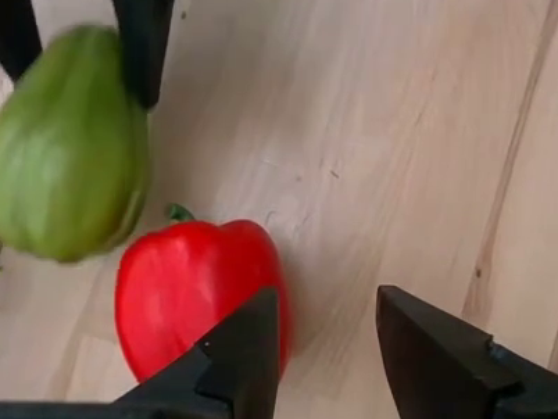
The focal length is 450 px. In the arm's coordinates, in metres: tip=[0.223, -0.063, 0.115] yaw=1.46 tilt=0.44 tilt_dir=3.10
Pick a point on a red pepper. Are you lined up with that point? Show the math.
Red pepper: pixel (189, 300)
Going straight down, the gripper lands at: (313, 293)
Offset right in the picture: about -0.048 m
Offset up in the picture: about 0.001 m
Picture right, in the arm's axes = (cos(yaw), sin(yaw)) = (cos(1.46), sin(1.46)) = (0.111, 0.994)
Picture up, in the arm's axes = (-sin(yaw), cos(yaw)) = (-0.994, 0.111)
Move = offset right * picture right + offset up * picture up = -0.048 * (0.111, 0.994) + 0.001 * (-0.994, 0.111) = (-0.006, -0.048) m
Goal = tip + move = (0.223, -0.063) + (-0.006, -0.048) = (0.217, -0.111) m
Length of the move = sqrt((-0.006)^2 + (-0.048)^2) = 0.048 m
Lined up (within 0.02 m)? 0.048 >= 0.02, so no
